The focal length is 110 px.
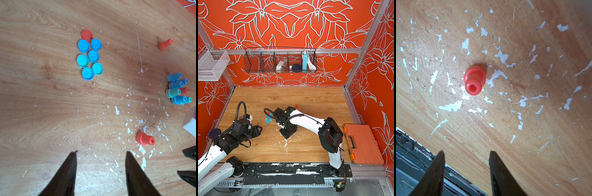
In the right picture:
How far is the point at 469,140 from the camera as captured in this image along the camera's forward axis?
192 mm

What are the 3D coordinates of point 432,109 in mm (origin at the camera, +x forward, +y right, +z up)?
(158, -98, -17)

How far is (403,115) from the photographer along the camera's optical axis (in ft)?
0.52

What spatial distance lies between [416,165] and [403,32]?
259 mm

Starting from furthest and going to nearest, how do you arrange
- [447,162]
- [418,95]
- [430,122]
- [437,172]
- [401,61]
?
[447,162], [430,122], [418,95], [401,61], [437,172]

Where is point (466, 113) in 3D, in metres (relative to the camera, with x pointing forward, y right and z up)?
(0.166, -0.044, -0.022)

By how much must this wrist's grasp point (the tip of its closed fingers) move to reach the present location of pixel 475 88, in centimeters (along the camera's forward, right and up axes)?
(1.7, 0.3, 5.7)

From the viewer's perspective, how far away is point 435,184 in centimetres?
6.6

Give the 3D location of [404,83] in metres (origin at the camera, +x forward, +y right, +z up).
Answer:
(0.135, -0.130, 0.020)

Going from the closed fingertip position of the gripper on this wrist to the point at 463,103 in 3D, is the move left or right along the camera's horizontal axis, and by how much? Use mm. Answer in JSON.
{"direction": "left", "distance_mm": 23}

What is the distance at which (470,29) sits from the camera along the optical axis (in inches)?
4.62

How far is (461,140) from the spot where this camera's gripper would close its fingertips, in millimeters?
107

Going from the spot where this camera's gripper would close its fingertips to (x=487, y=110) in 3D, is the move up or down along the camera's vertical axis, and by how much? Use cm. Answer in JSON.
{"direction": "up", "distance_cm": 3.1}

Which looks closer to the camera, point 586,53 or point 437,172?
point 437,172

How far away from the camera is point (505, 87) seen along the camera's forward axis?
15.3 centimetres

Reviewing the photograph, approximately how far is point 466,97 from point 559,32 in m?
0.12

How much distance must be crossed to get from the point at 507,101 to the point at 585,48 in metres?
0.10

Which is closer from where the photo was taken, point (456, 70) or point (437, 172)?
point (437, 172)

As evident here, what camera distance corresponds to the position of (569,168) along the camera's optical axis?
0.23 meters

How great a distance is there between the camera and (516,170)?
235 mm

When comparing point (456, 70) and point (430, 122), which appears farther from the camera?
point (430, 122)

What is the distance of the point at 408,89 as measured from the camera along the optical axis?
14.0cm

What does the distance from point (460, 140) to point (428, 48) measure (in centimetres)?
15.0

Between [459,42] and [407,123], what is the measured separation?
159mm

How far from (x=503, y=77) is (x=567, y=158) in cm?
17.8

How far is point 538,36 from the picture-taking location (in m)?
0.13

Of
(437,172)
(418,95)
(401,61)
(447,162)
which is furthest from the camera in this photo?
(447,162)
